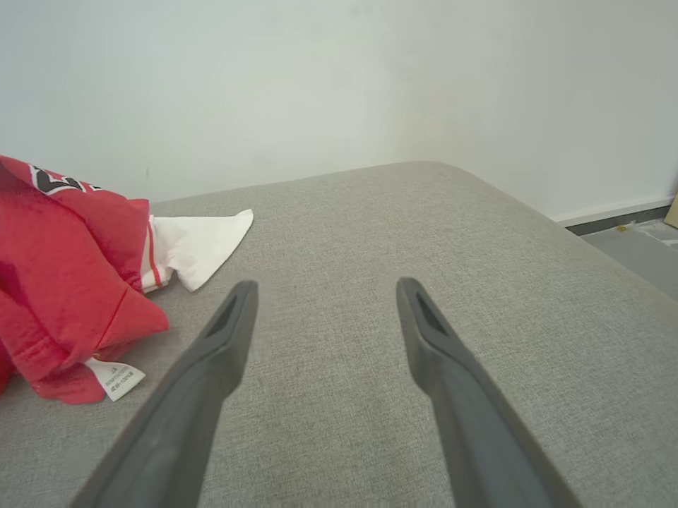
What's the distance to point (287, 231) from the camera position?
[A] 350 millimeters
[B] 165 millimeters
A
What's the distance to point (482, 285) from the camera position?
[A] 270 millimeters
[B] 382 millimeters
A
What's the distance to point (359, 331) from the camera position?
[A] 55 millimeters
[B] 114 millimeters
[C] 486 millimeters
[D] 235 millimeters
D
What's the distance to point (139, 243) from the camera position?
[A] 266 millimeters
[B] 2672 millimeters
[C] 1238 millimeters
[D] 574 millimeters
A
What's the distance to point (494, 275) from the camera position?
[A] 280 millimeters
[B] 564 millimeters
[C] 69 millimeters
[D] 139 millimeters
A
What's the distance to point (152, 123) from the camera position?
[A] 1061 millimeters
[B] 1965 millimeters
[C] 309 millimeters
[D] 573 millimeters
D
